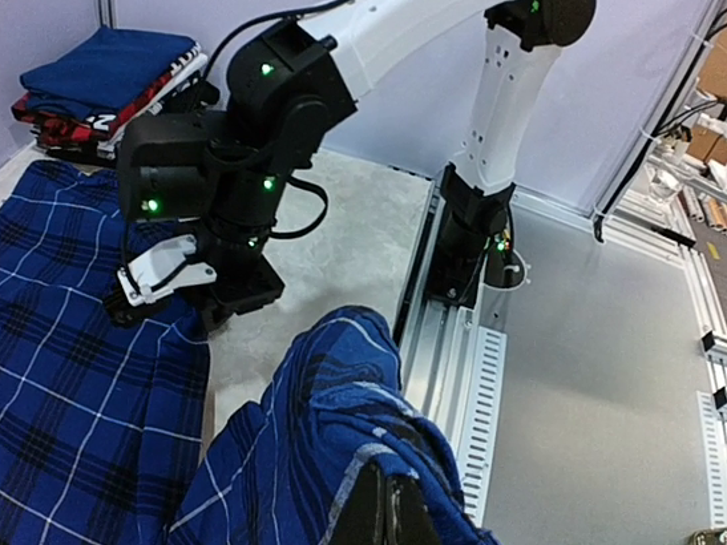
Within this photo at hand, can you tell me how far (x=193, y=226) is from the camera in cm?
36.1

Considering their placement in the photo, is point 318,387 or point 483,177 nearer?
point 318,387

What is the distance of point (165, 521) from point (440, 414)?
0.980 feet

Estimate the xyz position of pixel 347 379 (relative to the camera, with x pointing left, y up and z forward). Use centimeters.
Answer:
(0.6, -3.6, 15.1)

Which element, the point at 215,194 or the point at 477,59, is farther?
the point at 477,59

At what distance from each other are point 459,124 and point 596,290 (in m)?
0.35

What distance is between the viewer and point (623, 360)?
551mm

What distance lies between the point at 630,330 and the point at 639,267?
0.16 meters

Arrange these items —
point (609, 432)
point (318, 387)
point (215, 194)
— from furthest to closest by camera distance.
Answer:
point (609, 432) > point (215, 194) > point (318, 387)

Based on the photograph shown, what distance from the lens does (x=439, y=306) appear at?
0.56 meters

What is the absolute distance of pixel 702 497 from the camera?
421mm

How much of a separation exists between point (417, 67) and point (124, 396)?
1.984ft

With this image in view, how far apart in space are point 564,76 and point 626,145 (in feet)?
0.55

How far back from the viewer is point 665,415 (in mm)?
500

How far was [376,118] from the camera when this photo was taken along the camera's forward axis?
72.8 centimetres

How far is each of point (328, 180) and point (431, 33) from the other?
42.2 cm

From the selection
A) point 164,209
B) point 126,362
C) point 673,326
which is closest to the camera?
point 164,209

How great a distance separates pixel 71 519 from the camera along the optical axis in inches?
12.42

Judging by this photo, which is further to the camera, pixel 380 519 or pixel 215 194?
pixel 215 194

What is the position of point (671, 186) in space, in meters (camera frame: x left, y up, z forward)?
(-0.661, 0.177, 0.800)

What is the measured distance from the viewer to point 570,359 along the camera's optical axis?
0.54 meters

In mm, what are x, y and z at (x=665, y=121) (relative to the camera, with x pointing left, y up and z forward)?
(-481, 236, 580)

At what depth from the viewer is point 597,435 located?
471 millimetres
